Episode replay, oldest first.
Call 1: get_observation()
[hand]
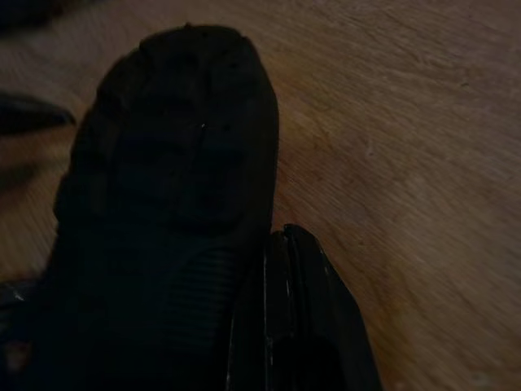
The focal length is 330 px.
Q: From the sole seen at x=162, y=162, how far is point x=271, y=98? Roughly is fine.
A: Approximately 2 inches.
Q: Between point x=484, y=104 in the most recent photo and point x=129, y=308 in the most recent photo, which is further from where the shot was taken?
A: The more distant is point x=484, y=104 in the most recent photo.
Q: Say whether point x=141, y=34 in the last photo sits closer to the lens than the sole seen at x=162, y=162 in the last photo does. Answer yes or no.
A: no
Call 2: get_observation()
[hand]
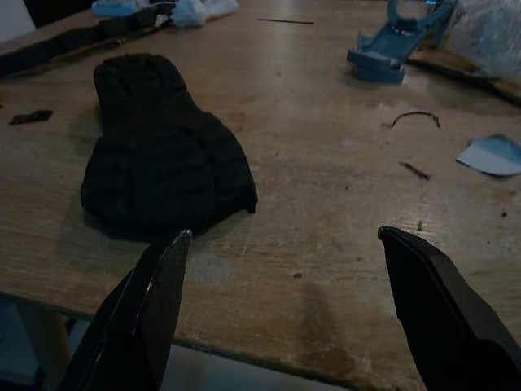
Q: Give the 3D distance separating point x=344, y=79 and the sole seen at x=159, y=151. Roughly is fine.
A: Looks like 9 inches.
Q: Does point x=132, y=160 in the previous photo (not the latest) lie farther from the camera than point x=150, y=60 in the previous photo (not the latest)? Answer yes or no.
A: no
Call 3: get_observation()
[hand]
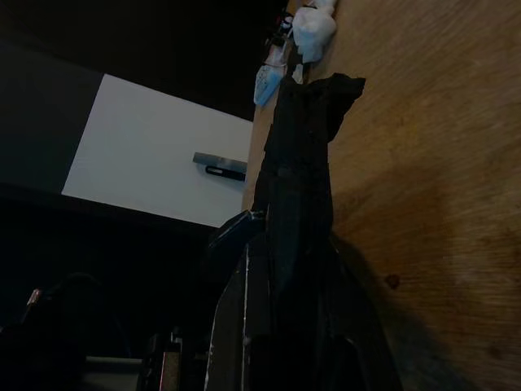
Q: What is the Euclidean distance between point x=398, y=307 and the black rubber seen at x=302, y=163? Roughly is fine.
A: roughly 5 inches
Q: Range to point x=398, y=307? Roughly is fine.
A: 7 inches from the camera.
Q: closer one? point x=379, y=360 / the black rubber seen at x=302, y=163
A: I'd say point x=379, y=360.
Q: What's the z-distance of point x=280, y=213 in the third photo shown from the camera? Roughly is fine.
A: I'd say 3 inches.
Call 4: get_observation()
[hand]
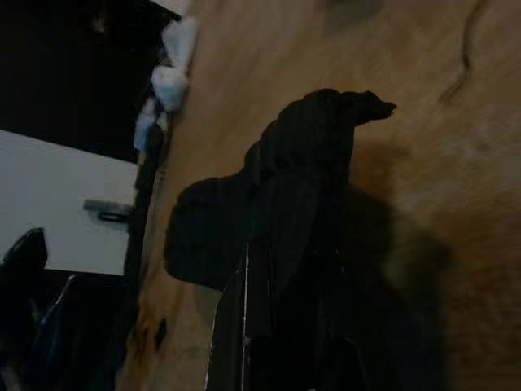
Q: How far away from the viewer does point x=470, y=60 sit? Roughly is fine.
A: The depth is 4 inches.
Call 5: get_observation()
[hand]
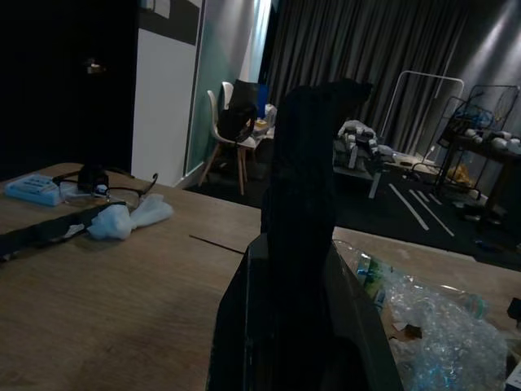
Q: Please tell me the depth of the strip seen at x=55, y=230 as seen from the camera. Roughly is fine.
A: Estimated at 16 inches.
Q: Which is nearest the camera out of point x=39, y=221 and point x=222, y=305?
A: It looks like point x=222, y=305 is nearer.
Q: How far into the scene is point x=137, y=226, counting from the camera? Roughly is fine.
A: About 20 inches.
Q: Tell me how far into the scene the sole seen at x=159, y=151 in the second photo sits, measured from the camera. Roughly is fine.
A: Looks like 8 inches.
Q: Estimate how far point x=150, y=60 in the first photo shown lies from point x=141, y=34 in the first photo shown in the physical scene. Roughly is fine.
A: I get 4 inches.
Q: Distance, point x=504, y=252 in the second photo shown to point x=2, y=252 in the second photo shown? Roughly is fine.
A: Best guess: 11 inches.
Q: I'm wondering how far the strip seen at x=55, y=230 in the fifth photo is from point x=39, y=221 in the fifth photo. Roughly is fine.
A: Just about 3 inches.
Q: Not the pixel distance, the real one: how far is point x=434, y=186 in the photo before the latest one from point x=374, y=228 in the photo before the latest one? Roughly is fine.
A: Close to 1 inch.
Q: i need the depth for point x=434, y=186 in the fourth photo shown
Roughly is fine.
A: 4 inches from the camera.
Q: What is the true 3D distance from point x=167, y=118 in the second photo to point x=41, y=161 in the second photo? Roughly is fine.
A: Around 4 inches, point to point.
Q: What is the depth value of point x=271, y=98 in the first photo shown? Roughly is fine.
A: It's roughly 5 inches from the lens.
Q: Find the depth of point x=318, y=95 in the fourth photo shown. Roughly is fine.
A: The depth is 4 inches.
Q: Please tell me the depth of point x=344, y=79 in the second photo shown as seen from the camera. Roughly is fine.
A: About 14 inches from the camera.
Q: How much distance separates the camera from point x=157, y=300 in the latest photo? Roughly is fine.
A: I'd say 15 inches.
